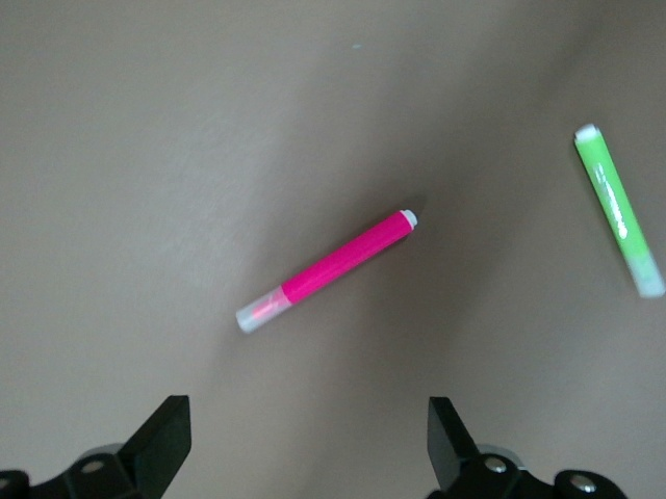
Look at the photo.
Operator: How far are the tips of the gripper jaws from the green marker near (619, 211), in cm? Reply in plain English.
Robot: The separation between the fingertips and the green marker near (619, 211) measures 23.4 cm.
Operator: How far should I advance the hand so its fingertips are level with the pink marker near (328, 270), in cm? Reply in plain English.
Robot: The remaining forward travel before the fingers are even with the pink marker near (328, 270) is 8.7 cm.
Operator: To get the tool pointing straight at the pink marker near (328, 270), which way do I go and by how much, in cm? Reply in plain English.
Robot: For the TCP to aim directly at the pink marker near (328, 270), the required in-plane correction is 0.5 cm to the right and 4.4 cm up.
